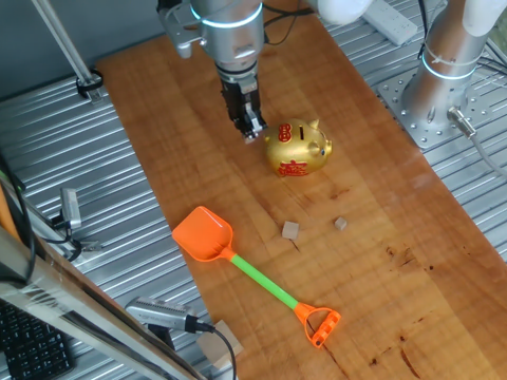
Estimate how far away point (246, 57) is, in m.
0.74
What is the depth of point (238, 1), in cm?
65.3
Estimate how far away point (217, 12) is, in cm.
65.9
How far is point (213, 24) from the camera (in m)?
0.69
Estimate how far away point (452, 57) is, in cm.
102.7
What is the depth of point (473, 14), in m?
0.91
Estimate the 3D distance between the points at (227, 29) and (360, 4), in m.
0.19
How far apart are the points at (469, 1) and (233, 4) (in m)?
0.46
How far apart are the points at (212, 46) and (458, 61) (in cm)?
55.3
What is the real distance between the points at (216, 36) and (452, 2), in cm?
47.9
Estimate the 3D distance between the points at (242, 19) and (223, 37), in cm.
4.1
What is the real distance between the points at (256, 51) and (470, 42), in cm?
47.6
